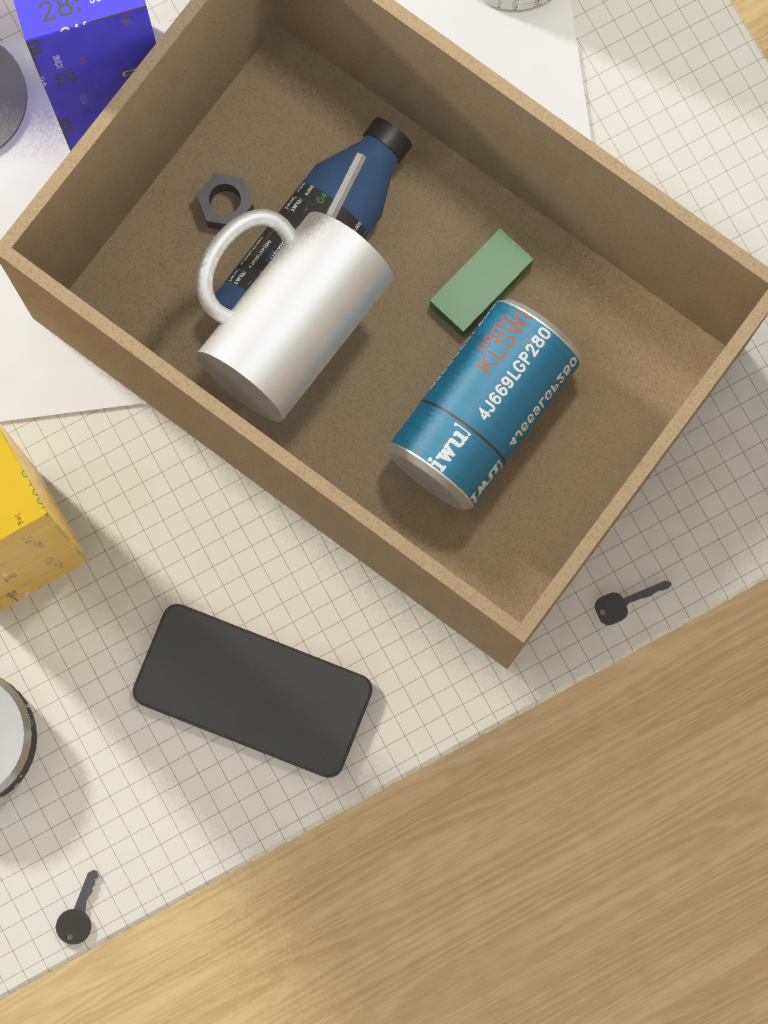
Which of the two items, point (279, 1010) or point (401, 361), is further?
point (279, 1010)

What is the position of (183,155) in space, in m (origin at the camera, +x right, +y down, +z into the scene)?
(-0.131, -0.232, 1.590)

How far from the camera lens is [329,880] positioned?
212.8 centimetres

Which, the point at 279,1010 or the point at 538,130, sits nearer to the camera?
the point at 538,130

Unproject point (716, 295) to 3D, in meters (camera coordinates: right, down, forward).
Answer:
(0.203, -0.132, 1.492)

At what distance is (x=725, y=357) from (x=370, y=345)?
0.877 ft

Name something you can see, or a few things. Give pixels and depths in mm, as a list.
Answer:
- box [84,53]: 1429 mm
- nut [220,186]: 1574 mm

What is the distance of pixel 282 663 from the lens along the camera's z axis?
1537 mm

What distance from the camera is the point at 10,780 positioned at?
1.501 metres

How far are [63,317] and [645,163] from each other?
40.2 cm

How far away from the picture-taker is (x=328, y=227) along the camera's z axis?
1.472 m

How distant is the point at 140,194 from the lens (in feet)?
5.181

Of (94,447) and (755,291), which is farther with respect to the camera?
(94,447)

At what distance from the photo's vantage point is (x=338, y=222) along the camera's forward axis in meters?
1.472

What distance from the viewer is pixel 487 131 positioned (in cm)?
150.7

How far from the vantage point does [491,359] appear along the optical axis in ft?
4.936

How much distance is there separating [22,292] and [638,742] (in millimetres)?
862

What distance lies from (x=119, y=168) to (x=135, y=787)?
0.385 metres
